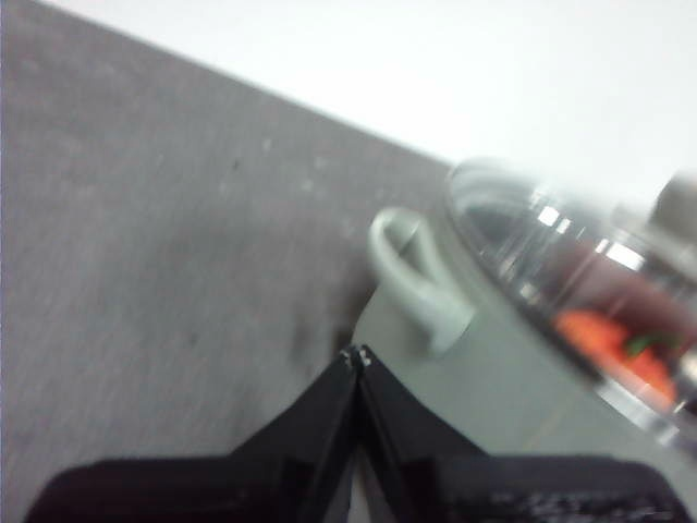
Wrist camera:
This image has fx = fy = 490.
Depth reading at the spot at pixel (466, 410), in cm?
20.7 centimeters
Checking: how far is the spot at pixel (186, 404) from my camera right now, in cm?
25.8 centimeters
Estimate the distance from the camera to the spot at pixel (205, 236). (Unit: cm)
37.9 centimeters
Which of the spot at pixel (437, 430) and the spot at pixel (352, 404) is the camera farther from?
The spot at pixel (352, 404)
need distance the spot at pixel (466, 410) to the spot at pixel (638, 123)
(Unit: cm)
79.0 centimeters
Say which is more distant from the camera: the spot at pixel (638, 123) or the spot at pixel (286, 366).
The spot at pixel (638, 123)
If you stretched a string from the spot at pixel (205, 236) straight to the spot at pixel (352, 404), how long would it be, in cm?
29.8 centimeters
